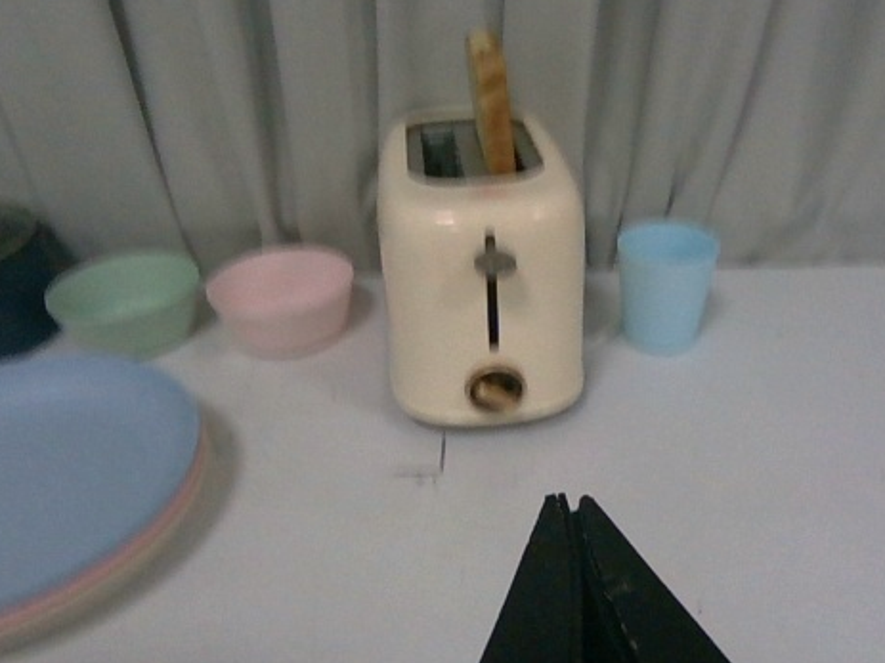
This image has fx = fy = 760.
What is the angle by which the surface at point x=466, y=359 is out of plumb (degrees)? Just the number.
6
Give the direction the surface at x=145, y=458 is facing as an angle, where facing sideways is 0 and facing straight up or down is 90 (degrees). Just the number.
70
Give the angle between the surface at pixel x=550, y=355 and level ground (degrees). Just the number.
86
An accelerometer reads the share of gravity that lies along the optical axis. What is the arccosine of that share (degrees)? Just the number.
59
